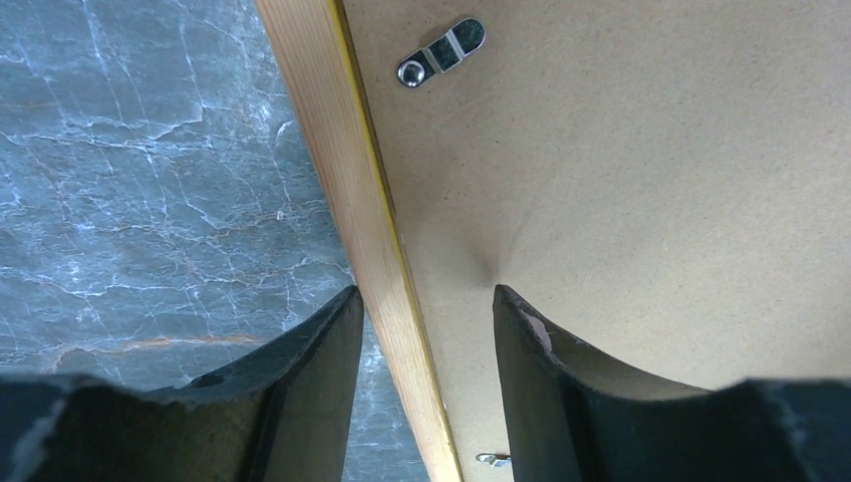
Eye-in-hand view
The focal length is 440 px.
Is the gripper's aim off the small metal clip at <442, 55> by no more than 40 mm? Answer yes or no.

no

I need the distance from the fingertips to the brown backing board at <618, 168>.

75 mm

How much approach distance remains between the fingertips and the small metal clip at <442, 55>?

28 mm

